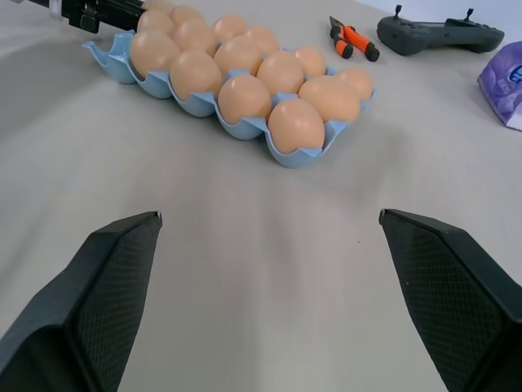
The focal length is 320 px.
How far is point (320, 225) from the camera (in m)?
0.217
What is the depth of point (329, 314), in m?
0.172
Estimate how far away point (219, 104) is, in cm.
24.9
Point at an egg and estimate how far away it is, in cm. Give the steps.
Position in the image: (243, 98)
Edge pixels: (217, 102), (269, 94)
Span in pixels = √((269 - 217)² + (102 - 94)²) = 53 px
Actual span ≈ 4.0 cm
Depth = focal length × actual span / span in pixels = 320 × 4.0 / 53 = 24.2 cm
